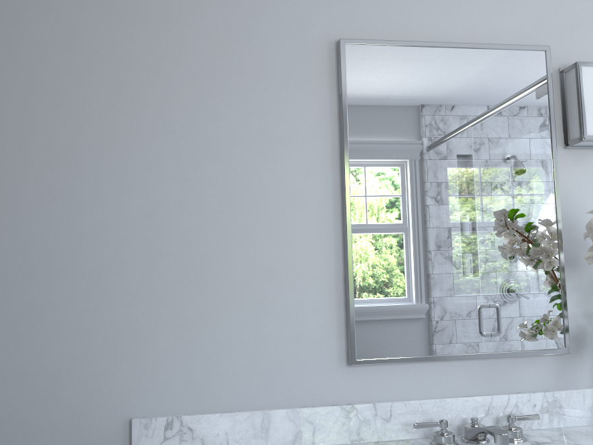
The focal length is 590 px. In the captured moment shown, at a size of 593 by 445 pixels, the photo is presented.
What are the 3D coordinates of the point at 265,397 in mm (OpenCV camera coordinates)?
(-88, 499, 1700)

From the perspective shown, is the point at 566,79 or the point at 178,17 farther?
the point at 566,79

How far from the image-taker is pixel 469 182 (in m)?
1.82

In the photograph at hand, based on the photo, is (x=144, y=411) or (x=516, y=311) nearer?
(x=144, y=411)

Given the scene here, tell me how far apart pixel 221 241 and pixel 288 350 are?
37 centimetres

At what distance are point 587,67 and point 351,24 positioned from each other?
0.75 metres

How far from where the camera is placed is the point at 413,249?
5.82ft

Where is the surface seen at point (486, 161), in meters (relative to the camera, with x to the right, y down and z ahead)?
(0.59, -0.19, 1.83)

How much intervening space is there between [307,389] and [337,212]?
0.52 meters

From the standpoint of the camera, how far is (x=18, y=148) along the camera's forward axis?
1.67 metres

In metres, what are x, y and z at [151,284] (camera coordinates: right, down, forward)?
(-0.41, 0.17, 1.68)

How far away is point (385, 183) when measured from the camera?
5.84ft

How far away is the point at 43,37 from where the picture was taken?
1.70m

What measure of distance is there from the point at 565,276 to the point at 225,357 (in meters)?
1.07

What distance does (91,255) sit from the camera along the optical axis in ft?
5.48

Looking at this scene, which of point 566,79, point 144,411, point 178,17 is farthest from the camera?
point 566,79

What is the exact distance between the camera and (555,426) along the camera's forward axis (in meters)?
1.79

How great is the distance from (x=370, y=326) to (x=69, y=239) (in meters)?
0.89

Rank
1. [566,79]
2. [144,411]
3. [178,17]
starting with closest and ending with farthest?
[144,411] < [178,17] < [566,79]

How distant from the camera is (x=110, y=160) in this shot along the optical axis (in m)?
1.70

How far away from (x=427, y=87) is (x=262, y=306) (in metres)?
0.84

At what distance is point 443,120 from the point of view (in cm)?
182

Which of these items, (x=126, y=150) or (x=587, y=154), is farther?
(x=587, y=154)
